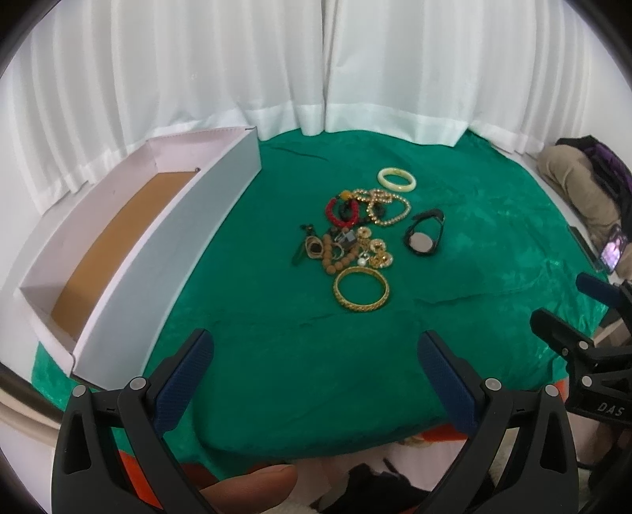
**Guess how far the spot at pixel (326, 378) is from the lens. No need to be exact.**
Roughly 23 cm from the viewpoint.

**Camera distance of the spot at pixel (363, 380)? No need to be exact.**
The spot at pixel (363, 380) sits about 23 cm away.

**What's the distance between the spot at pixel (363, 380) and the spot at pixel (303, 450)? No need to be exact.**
About 10 cm, straight-line.

